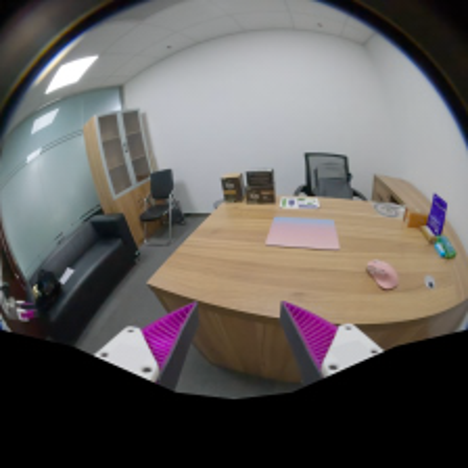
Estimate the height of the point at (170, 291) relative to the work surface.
It's 0.0 cm up.
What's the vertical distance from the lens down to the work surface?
It's 36.5 cm up.
